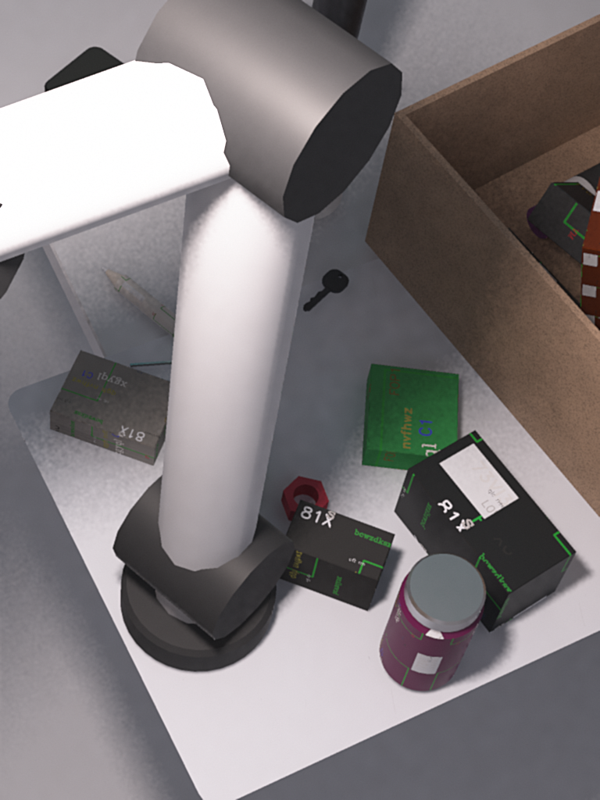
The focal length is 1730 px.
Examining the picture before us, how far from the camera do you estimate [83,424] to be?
4.459ft

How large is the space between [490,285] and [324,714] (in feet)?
1.189

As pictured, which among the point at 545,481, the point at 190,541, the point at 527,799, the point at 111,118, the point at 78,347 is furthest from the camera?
the point at 78,347

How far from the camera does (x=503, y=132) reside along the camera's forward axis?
4.937 ft

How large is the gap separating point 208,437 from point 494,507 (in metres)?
0.340

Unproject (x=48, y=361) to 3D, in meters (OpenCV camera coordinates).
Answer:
(-0.312, -0.048, 2.139)

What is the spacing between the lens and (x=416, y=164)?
138.4 centimetres

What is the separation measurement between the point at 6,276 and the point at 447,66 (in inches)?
34.92

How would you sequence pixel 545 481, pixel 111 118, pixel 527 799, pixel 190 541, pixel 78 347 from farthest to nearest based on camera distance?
1. pixel 78 347
2. pixel 527 799
3. pixel 545 481
4. pixel 190 541
5. pixel 111 118

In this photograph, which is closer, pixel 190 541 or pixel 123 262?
pixel 190 541

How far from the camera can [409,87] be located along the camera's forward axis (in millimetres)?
1619

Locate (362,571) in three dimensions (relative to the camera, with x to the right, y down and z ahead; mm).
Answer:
(46, 128, 1285)

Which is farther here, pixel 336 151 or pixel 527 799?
pixel 527 799

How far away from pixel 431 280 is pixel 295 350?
12.8 centimetres

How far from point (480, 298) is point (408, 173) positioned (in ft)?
0.385

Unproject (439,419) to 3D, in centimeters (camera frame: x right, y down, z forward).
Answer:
(11.3, 1.6, 139.6)

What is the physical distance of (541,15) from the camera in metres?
1.688

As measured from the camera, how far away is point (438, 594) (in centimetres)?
120.9

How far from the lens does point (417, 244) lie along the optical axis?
1.442 m

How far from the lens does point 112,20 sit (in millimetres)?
1623

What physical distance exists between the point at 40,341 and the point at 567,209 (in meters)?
0.954

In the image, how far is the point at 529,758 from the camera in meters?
1.935

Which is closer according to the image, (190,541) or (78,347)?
(190,541)
